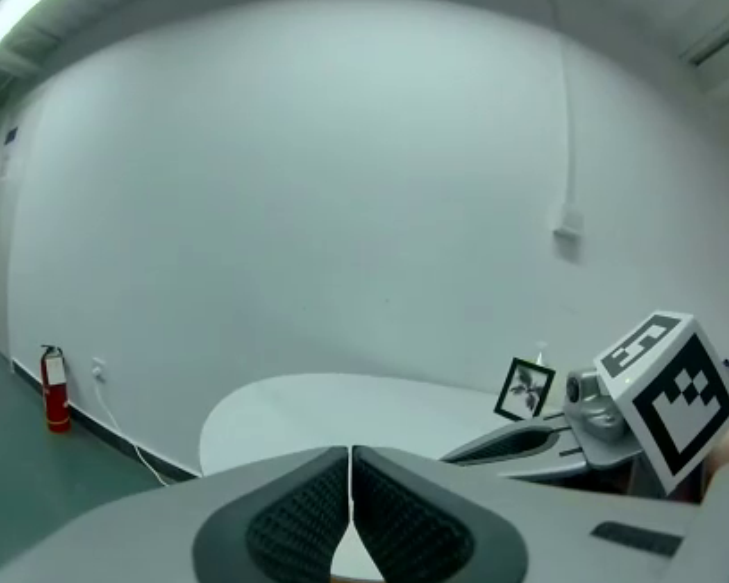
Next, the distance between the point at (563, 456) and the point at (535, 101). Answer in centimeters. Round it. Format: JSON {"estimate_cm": 112}
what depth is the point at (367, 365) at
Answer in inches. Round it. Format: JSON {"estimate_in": 33}
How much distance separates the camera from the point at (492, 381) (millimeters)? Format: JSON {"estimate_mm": 802}
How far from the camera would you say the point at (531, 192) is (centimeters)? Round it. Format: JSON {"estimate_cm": 79}
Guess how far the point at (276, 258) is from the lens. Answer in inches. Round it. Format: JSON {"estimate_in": 33}
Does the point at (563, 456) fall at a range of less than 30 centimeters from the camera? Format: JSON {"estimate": true}
